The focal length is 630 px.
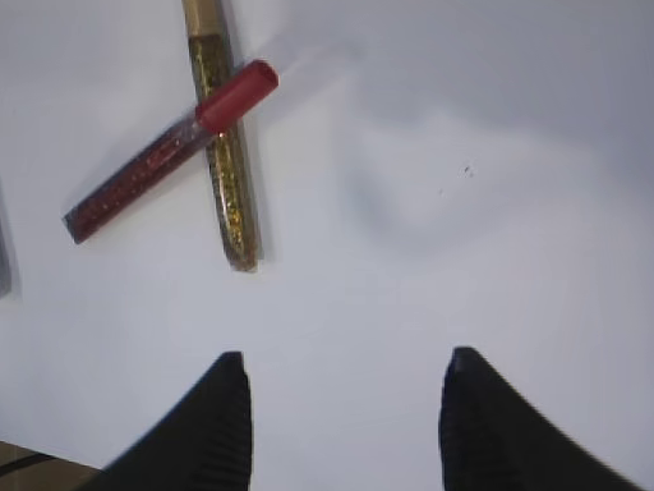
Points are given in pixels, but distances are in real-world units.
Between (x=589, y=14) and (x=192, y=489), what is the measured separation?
20.5cm

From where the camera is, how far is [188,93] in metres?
0.264

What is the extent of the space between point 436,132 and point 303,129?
0.054 meters

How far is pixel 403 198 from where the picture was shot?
9.81 inches

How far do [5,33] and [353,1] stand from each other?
15.7cm

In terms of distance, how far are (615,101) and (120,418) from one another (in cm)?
26.4

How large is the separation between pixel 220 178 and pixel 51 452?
0.185m

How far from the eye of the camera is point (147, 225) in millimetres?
285

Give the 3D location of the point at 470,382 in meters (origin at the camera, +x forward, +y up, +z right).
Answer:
(0.101, -0.022, 0.023)

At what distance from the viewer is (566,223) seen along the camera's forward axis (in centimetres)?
23.4

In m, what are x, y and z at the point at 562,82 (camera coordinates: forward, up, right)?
(0.223, 0.059, 0.085)

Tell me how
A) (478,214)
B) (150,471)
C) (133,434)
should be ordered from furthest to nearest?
(133,434) → (478,214) → (150,471)

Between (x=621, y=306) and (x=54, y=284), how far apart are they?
253 millimetres

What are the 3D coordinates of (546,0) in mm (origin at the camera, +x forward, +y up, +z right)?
(218, 86, 77)

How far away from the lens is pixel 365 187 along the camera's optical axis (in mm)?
253

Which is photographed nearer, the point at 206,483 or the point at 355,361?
the point at 206,483

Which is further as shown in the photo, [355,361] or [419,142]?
[355,361]

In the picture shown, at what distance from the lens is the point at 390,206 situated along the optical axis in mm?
252

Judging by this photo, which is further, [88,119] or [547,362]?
[88,119]

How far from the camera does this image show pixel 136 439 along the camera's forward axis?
0.317 m

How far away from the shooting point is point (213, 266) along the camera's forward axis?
0.922ft

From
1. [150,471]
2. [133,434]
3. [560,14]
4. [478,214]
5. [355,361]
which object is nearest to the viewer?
[150,471]

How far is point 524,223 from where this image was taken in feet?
0.781
